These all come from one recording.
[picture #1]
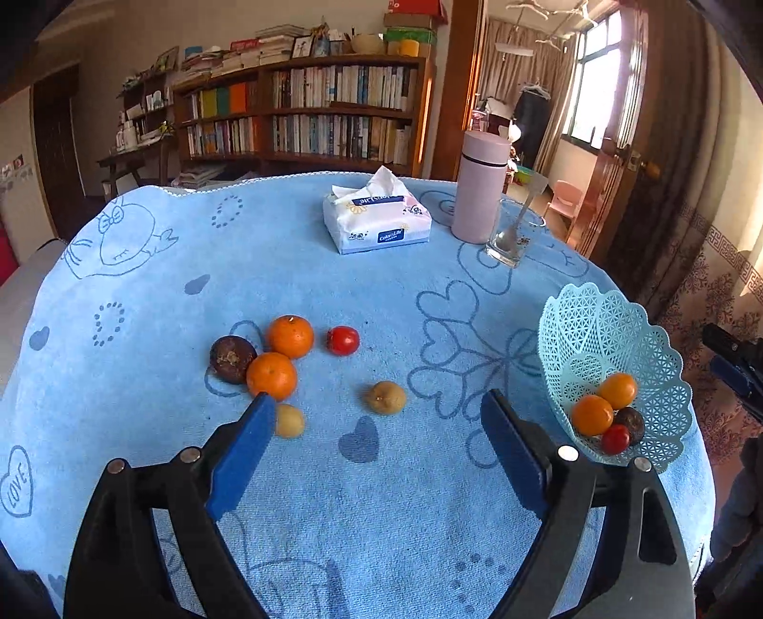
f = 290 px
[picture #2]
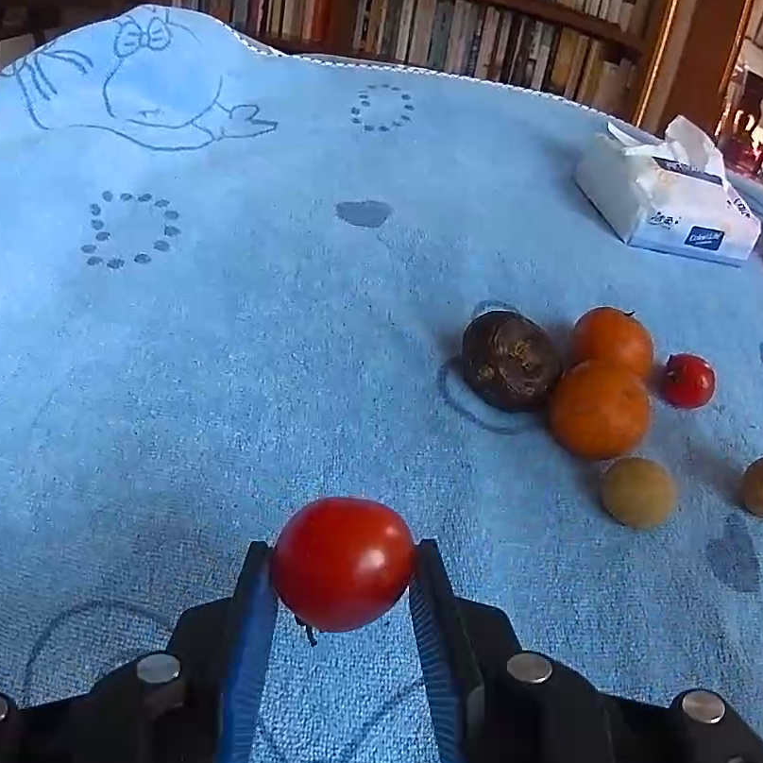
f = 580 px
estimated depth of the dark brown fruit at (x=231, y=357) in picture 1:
8 inches
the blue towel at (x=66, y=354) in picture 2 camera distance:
8 inches
